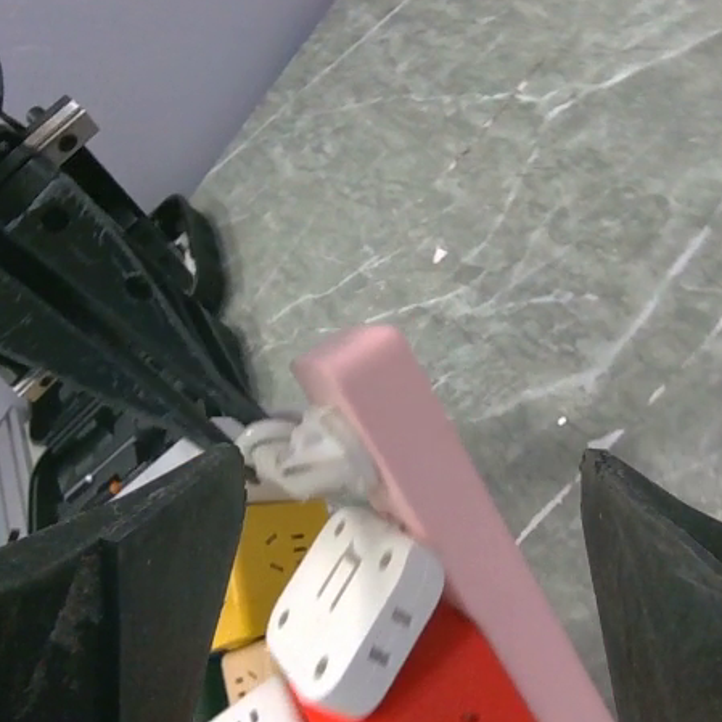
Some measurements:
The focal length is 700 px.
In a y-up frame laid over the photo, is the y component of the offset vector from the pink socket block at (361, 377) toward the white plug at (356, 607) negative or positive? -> Negative
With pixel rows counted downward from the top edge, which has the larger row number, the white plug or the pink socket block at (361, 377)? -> The white plug
